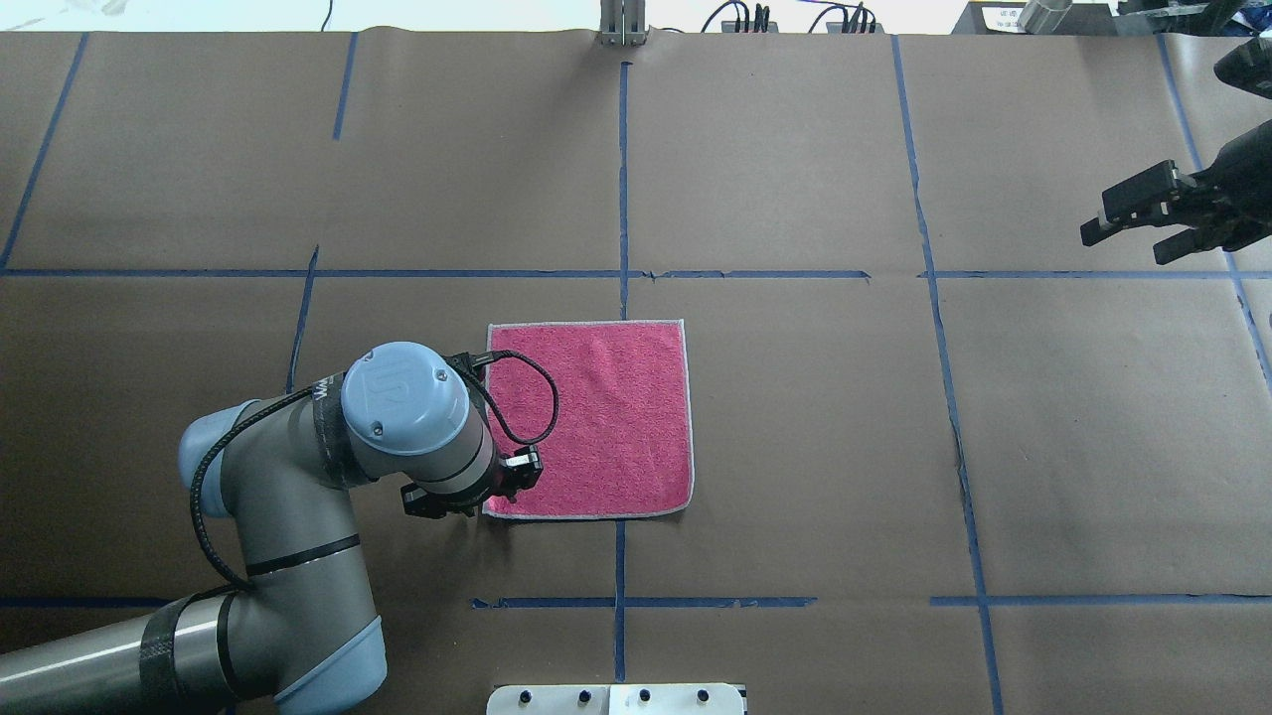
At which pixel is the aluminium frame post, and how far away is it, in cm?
(622, 22), 99.1 cm
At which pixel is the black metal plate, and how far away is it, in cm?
(1002, 17), 109.8 cm
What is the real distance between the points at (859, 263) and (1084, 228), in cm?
29.4
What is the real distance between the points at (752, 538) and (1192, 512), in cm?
50.5
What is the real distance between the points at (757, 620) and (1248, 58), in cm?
65.6
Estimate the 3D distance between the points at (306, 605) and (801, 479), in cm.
53.8
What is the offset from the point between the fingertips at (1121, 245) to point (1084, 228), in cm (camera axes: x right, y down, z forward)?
-5.0, -1.2, -2.4
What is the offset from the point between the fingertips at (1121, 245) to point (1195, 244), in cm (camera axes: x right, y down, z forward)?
5.2, 0.3, -2.4
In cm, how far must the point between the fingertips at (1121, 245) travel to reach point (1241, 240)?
8.8
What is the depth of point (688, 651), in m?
0.737
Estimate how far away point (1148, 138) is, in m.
0.979
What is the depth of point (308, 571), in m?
0.466
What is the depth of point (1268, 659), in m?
0.743
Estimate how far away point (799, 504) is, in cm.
79.4
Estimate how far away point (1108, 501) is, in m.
0.800
